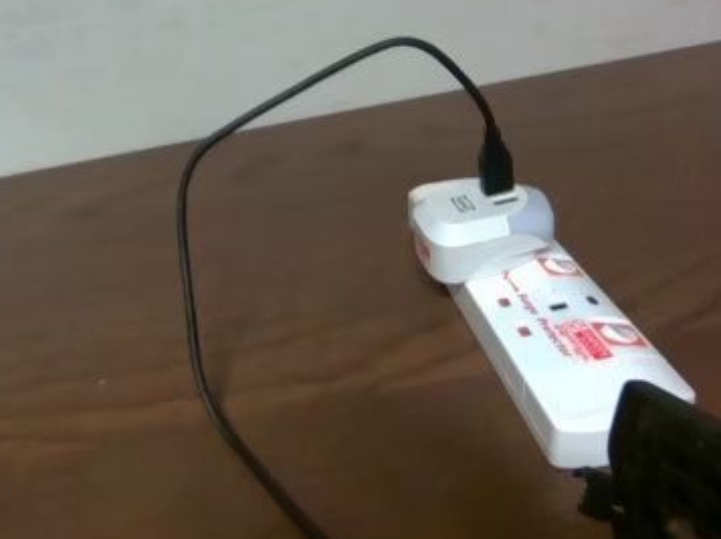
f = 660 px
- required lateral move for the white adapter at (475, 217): right
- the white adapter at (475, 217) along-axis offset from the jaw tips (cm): 23.8
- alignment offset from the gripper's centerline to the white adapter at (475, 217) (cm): 10.8 right; 7.2 down
